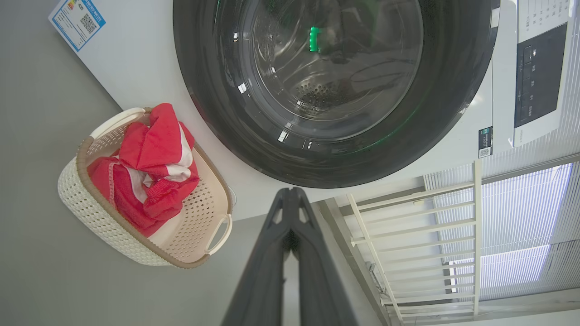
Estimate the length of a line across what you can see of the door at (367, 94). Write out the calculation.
Physical size ≈ 48.5 cm
Edge pixels: (190, 94), (474, 94)
Size in the image = 474 − 190 = 284 px
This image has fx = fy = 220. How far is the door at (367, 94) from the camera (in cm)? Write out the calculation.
Distance from the camera = focal length × physical size / size in the image = 220 × 48.5 / 284 = 37.6 cm
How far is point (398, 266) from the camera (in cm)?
212.8
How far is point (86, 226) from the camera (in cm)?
36.5
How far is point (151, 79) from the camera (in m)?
0.443
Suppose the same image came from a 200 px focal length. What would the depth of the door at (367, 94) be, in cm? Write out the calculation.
Distance from the camera = focal length × physical size / size in the image = 200 × 48.5 / 284 = 34.2 cm
